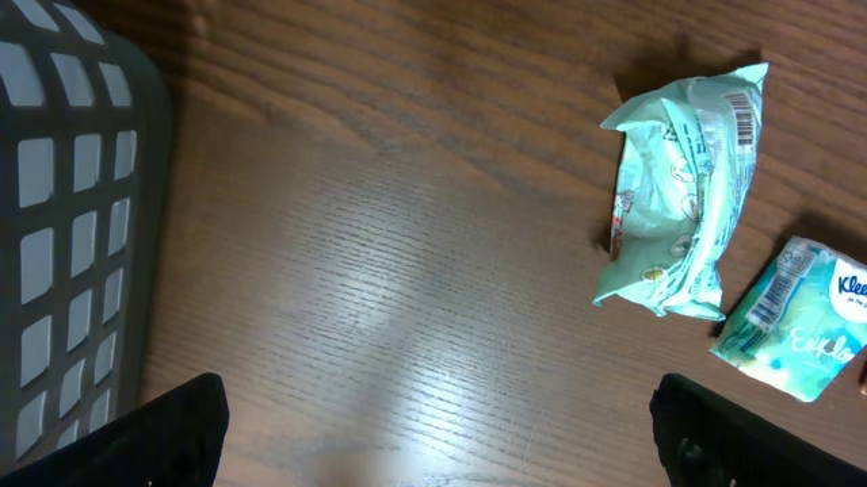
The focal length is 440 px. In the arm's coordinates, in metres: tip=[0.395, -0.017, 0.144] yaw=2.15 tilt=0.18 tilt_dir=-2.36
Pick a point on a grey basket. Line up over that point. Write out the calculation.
Grey basket: at (86, 110)
Spot straight below the gripper: (445, 229)
Offset right in the picture ≈ -0.131 m
Offset up in the picture ≈ 0.061 m
Picture right, in the arm's axes = (cos(yaw), sin(yaw)) = (cos(2.15), sin(2.15)) = (-0.547, 0.837)
Picture up, in the arm's axes = (-sin(yaw), cos(yaw)) = (-0.837, -0.547)
Move = offset right * picture right + offset up * picture up = -0.131 * (-0.547, 0.837) + 0.061 * (-0.837, -0.547) = (0.021, -0.143) m
New position = tip + move = (0.395, -0.017) + (0.021, -0.143) = (0.416, -0.160) m
Distance to move = sqrt(0.021^2 + (-0.143)^2) = 0.145 m
Lined up before moving (within 0.02 m)? 0.145 >= 0.02, so no
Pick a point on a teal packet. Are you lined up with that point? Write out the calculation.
Teal packet: at (691, 123)
Spot straight below the gripper: (445, 229)
Offset right in the picture ≈ 0.102 m
Offset up in the picture ≈ 0.059 m
Picture right, in the arm's axes = (cos(yaw), sin(yaw)) = (cos(2.15), sin(2.15)) = (-0.547, 0.837)
Picture up, in the arm's axes = (-sin(yaw), cos(yaw)) = (-0.837, -0.547)
Move = offset right * picture right + offset up * picture up = 0.102 * (-0.547, 0.837) + 0.059 * (-0.837, -0.547) = (-0.105, 0.053) m
New position = tip + move = (0.395, -0.017) + (-0.105, 0.053) = (0.290, 0.036) m
Distance to move = sqrt((-0.105)^2 + 0.053^2) = 0.118 m
Lined up (within 0.02 m)? 0.118 >= 0.02, so no
